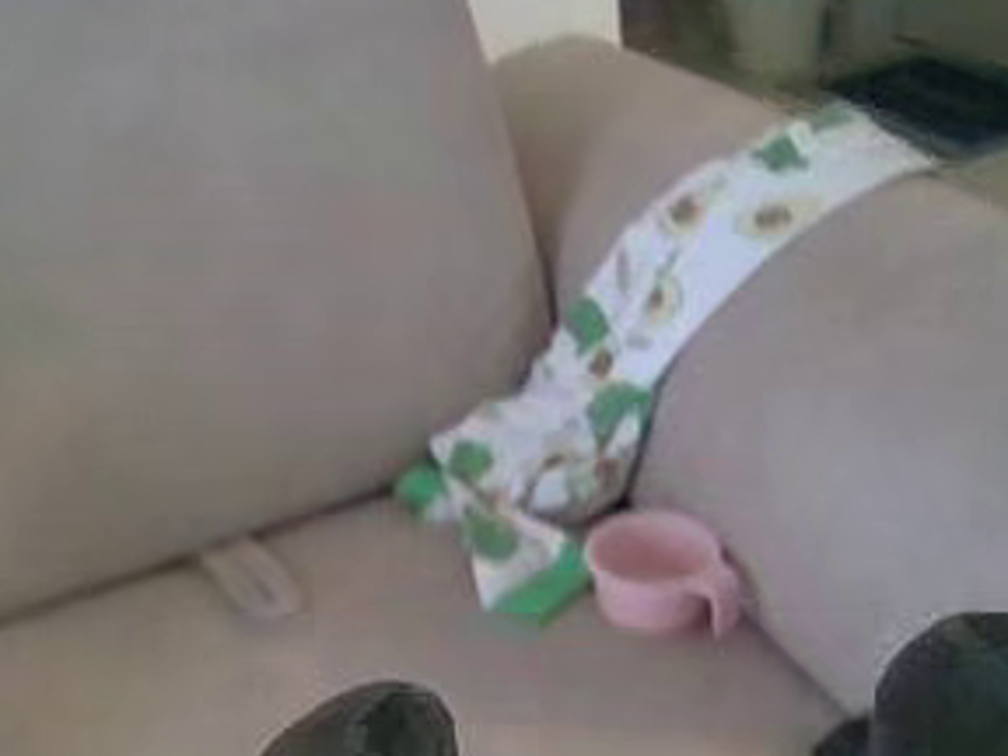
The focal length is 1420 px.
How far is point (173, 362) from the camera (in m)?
0.89
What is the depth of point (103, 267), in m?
0.86
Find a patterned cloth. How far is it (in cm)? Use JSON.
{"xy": [628, 362], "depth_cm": 87.4}
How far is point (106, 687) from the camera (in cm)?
83.5
